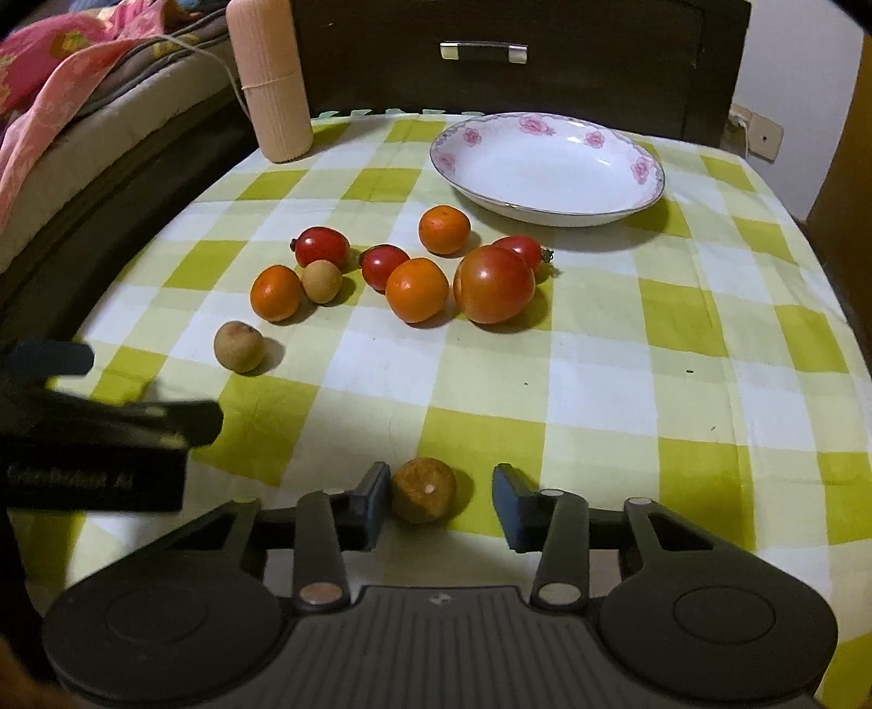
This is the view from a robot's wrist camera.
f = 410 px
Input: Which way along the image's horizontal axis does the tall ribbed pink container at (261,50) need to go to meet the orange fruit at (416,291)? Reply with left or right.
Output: Right
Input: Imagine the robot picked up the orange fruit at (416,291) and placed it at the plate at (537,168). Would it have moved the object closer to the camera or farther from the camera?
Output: Farther
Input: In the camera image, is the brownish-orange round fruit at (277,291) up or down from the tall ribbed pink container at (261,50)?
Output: Down
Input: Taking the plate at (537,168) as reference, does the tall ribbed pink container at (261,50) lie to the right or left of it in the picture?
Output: Left
